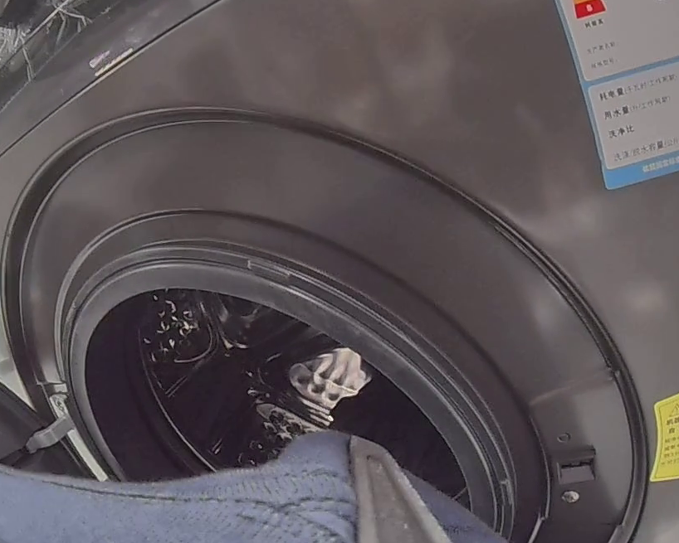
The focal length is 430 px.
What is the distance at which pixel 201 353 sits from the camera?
0.61 metres

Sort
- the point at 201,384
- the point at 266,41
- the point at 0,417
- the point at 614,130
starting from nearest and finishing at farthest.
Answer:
the point at 614,130 < the point at 266,41 < the point at 0,417 < the point at 201,384

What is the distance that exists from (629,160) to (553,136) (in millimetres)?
28

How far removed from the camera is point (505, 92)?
0.13 meters

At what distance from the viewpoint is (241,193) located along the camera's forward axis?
7.37 inches

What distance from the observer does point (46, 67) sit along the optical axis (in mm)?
182

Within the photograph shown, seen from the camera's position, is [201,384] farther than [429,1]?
Yes

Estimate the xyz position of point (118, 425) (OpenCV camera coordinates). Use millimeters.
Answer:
(-186, 136, 337)

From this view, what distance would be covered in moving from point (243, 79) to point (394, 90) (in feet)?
0.20

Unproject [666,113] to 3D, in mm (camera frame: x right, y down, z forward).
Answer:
(109, -49, 116)

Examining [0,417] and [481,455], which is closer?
[481,455]

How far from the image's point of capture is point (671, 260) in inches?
5.29

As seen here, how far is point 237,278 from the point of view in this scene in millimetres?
200

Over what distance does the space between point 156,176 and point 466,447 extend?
0.20 m

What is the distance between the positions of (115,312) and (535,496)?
26.9 cm

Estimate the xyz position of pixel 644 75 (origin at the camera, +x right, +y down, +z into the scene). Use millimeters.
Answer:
(100, -61, 113)

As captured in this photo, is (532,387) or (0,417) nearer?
(532,387)

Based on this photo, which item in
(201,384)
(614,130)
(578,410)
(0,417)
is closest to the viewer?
(614,130)

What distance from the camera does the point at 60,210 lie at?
0.763ft

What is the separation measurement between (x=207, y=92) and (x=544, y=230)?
144 mm

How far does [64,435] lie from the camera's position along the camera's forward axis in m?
0.34

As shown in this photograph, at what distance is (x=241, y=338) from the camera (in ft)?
2.06
